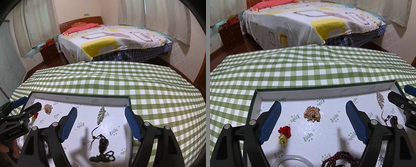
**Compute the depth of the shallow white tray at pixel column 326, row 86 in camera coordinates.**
18.3cm

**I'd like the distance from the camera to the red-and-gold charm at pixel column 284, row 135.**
14.5cm

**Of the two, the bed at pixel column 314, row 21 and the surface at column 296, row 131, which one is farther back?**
the bed at pixel column 314, row 21

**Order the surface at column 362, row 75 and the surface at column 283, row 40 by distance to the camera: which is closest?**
the surface at column 362, row 75

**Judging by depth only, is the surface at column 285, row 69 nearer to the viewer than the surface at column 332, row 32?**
yes

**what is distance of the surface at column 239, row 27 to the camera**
120.3cm

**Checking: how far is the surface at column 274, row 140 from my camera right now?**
14.2cm

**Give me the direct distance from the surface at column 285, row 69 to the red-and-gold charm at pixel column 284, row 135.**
16.3cm

